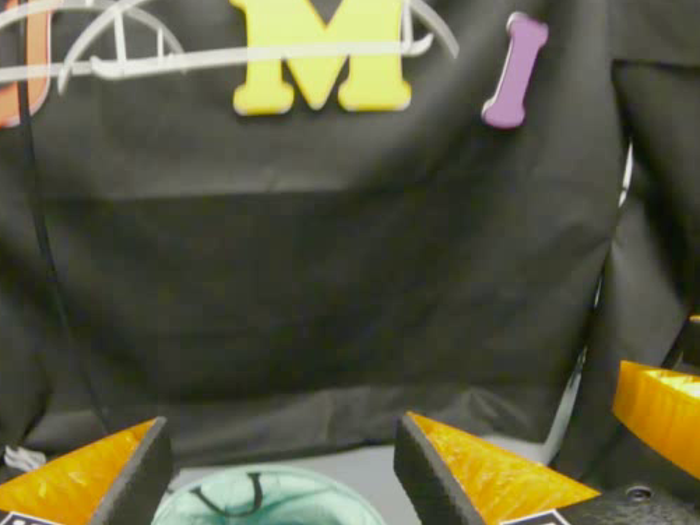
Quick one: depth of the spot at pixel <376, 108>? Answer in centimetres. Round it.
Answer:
76 cm
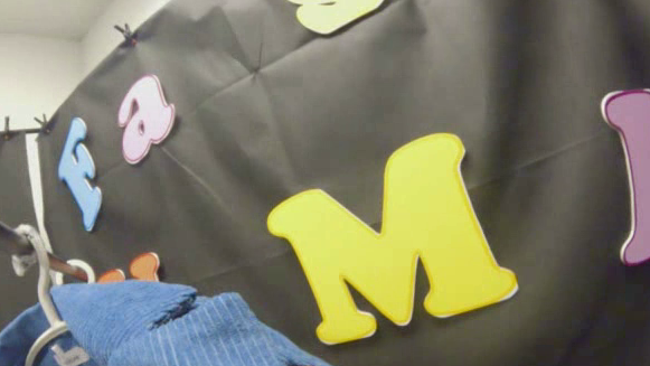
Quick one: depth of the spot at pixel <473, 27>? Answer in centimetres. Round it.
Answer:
51 cm
